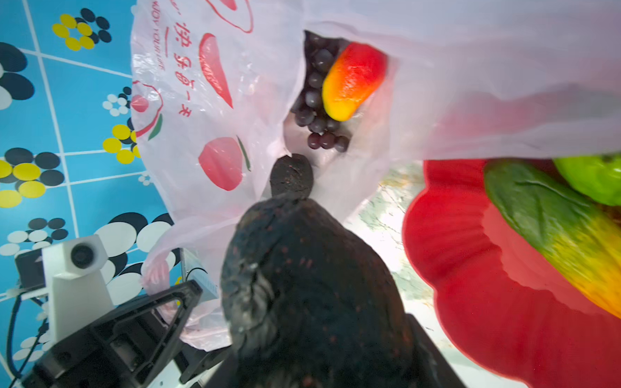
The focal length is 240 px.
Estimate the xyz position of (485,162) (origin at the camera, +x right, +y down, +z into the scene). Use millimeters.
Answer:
(146, -24, 184)

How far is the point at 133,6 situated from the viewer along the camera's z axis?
450mm

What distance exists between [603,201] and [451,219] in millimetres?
94

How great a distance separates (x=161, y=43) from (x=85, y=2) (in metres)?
0.317

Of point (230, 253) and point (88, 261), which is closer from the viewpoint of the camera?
point (230, 253)

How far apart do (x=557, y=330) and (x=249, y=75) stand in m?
0.327

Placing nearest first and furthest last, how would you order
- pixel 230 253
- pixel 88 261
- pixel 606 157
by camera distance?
pixel 230 253, pixel 606 157, pixel 88 261

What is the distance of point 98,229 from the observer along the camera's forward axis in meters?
0.524

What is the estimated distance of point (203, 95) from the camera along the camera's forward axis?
10.03 inches

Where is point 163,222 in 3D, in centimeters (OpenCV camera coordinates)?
(-36.7, 6.8, 62.1)

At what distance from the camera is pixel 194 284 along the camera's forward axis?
22.2 cm

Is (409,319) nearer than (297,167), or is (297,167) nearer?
(409,319)

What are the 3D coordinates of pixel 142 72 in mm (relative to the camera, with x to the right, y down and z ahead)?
(-177, -121, 264)

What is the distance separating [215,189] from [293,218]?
0.716ft

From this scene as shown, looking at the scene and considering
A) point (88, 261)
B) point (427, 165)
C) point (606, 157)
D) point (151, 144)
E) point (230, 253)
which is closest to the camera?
point (230, 253)

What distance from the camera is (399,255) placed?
268 mm

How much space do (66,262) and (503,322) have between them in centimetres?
37.8

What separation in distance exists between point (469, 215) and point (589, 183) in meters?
0.087

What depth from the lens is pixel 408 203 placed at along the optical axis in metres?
0.248

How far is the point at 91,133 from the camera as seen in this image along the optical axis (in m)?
0.468

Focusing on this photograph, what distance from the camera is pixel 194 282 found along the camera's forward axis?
0.222m

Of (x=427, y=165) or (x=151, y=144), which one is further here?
(x=151, y=144)

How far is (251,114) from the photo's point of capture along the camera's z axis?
22.7 centimetres
